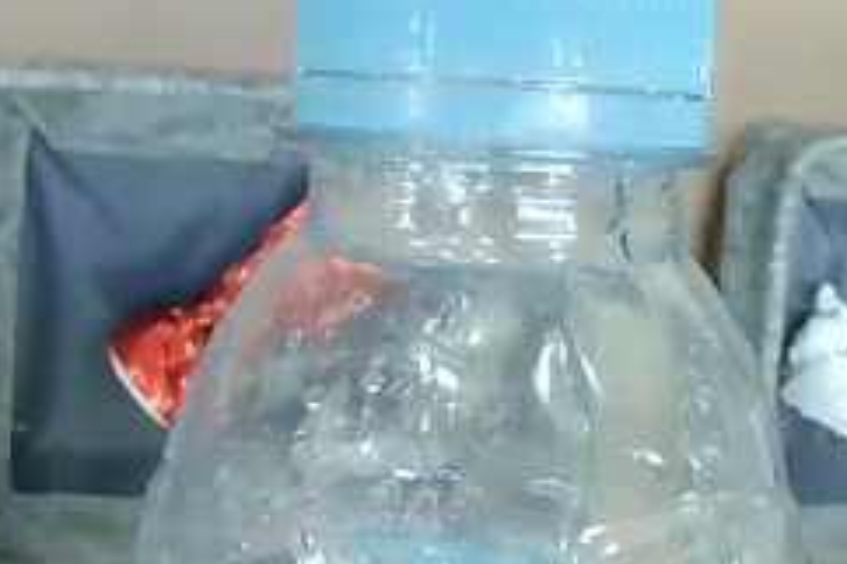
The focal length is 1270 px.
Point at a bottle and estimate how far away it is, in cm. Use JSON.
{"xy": [467, 534], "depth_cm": 8.9}
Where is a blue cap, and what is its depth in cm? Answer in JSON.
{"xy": [460, 22], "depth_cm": 8.8}
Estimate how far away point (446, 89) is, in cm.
8.9
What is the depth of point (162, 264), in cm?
55.4
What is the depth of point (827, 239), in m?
0.59
